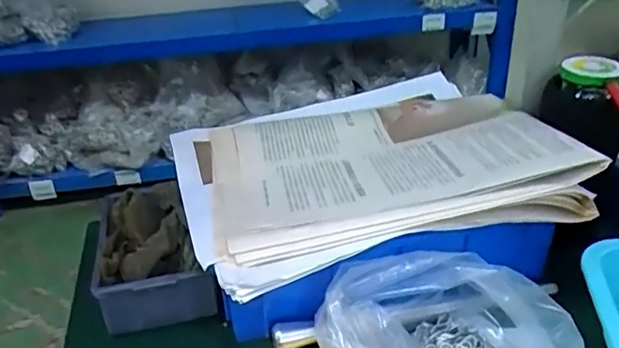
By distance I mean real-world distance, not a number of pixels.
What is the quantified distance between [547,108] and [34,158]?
8.470 ft

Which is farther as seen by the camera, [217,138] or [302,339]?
[217,138]

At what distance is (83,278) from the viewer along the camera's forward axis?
0.458 metres

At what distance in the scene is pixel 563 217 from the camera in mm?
407

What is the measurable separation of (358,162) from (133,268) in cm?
21.0

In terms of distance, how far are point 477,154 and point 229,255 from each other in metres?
0.204

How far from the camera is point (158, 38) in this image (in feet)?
7.655

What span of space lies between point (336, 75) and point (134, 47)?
0.989 meters

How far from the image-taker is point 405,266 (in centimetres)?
39.8

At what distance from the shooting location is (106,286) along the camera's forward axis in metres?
0.424

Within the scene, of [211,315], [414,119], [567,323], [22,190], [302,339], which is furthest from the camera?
[22,190]

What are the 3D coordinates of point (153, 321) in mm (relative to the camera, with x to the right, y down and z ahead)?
(-128, 121, 454)

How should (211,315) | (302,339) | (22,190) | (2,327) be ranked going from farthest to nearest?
1. (22,190)
2. (2,327)
3. (211,315)
4. (302,339)

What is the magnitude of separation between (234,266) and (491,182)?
18.9 centimetres

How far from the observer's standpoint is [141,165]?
90.16 inches

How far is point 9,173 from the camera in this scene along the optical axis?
8.446 feet

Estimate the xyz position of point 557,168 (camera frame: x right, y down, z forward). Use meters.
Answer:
(0.172, -0.003, 0.385)

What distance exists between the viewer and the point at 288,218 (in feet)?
1.272

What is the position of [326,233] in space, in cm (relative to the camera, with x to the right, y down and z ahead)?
(1.1, 4.0, 37.6)

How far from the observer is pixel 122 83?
2425 millimetres

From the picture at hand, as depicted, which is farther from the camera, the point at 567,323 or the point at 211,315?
the point at 211,315

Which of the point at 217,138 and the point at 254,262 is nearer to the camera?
the point at 254,262

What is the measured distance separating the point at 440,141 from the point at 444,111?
8.1cm
